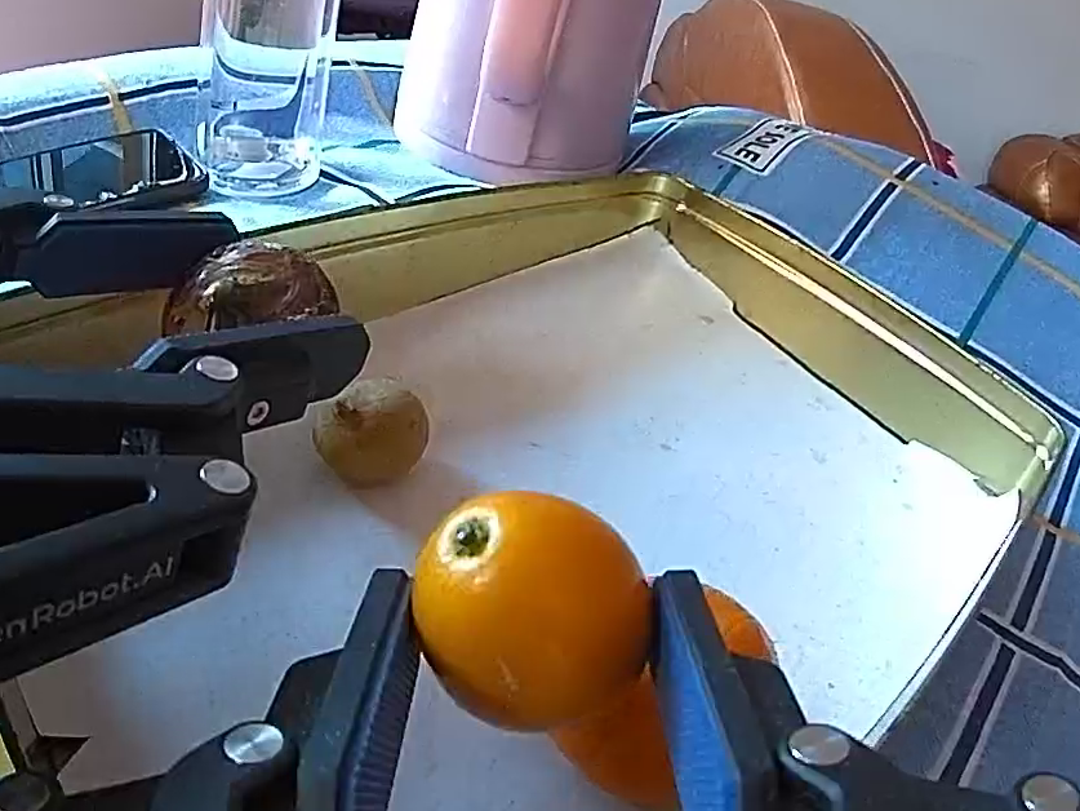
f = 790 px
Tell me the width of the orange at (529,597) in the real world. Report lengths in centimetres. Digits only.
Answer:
3.1
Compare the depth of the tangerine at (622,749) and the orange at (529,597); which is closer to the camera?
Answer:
orange
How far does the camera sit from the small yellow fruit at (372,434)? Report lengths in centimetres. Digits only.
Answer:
19.5
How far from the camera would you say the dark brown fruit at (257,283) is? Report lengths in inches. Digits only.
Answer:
6.3
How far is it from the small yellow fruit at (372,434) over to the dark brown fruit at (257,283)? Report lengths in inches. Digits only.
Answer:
2.1
